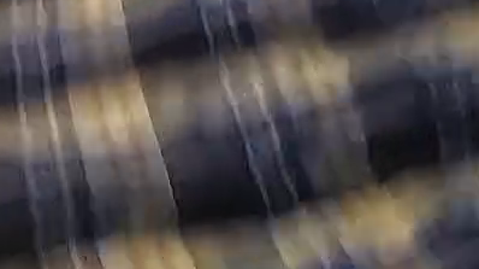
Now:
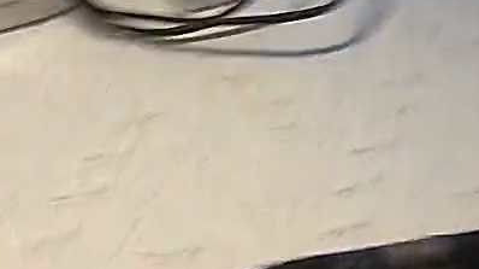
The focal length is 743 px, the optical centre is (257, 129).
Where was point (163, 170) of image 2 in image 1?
out of view
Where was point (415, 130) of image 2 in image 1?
out of view
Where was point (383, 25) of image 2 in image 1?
out of view
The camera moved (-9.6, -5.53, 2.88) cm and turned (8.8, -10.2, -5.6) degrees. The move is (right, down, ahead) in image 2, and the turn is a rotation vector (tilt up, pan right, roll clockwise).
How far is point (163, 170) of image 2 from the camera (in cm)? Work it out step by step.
Match in image 1: out of view, so can't triangulate
Depth ~ 22.4 cm
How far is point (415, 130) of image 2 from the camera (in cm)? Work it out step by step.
Match in image 1: out of view, so can't triangulate
Depth ~ 24.2 cm
